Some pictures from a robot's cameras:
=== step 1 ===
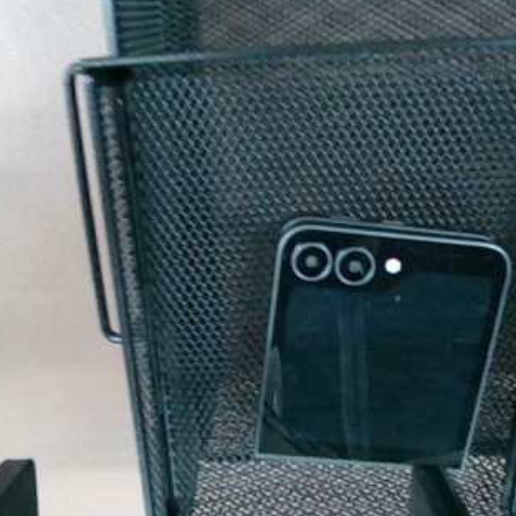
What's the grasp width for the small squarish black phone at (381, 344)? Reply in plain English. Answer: Looks like 7.4 centimeters.
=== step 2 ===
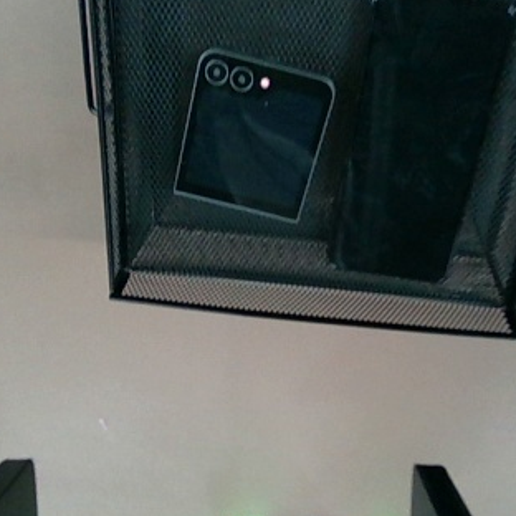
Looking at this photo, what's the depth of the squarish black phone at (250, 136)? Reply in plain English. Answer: That's 34.3 centimeters.
